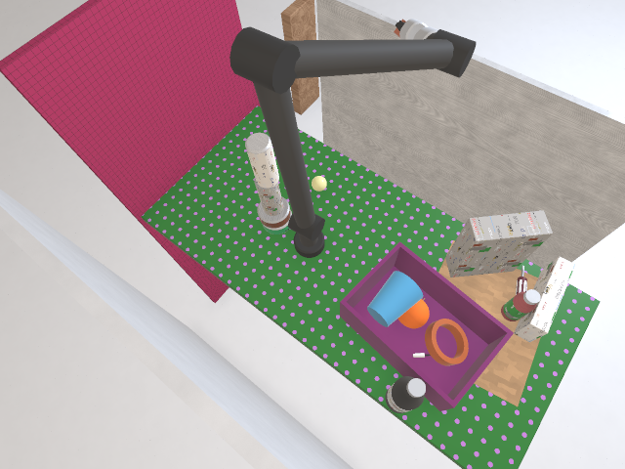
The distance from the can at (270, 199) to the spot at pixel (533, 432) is 30.0 inches.
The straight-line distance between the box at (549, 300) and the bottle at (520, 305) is 2.6 inches.
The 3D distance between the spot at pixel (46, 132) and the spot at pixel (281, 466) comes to 104.4 inches.
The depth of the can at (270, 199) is 38.2 inches.
